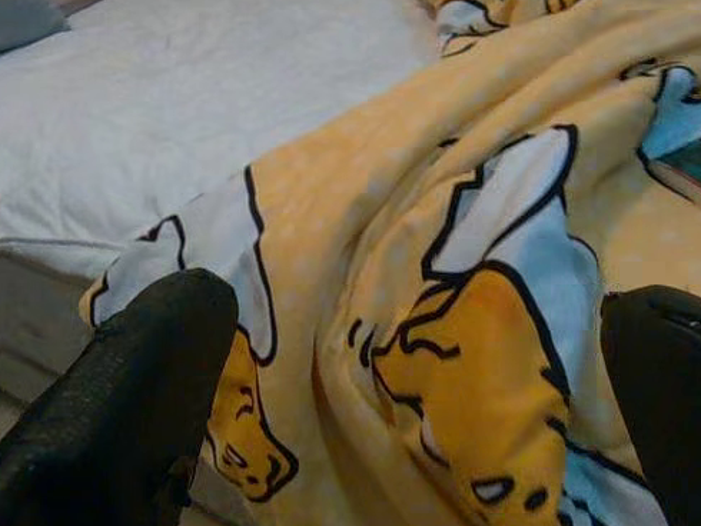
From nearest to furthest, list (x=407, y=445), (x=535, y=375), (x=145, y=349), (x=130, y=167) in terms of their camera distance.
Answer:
1. (x=145, y=349)
2. (x=535, y=375)
3. (x=407, y=445)
4. (x=130, y=167)

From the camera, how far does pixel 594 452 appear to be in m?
0.299

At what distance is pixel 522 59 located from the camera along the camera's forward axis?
388 millimetres

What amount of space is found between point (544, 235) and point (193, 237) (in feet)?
0.882

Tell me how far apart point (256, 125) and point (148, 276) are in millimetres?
191

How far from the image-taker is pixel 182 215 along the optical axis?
0.467 meters

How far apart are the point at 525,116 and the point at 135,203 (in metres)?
0.351

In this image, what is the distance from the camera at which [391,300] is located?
0.349 m

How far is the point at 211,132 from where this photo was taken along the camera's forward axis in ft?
1.912

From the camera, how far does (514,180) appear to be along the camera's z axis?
0.315 meters

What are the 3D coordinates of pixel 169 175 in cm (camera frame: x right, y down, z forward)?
(-16.5, -8.0, 53.9)

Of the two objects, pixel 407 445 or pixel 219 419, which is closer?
pixel 407 445

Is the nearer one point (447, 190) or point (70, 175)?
point (447, 190)

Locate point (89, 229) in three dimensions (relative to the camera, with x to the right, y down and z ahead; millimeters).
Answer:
(-241, -31, 545)

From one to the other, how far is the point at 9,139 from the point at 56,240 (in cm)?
23.0

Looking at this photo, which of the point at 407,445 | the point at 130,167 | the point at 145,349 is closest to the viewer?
the point at 145,349

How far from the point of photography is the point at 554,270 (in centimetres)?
28.7

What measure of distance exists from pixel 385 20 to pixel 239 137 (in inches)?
10.76

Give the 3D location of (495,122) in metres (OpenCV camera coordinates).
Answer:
(0.091, -0.088, 0.361)

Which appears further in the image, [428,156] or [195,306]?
[428,156]

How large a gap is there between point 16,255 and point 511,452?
0.541 metres

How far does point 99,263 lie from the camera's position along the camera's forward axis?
511 millimetres

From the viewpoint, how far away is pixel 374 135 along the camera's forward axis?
15.80 inches
